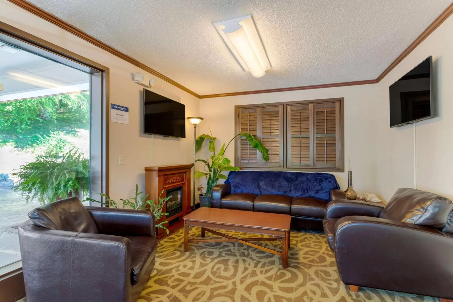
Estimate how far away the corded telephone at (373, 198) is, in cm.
324.2
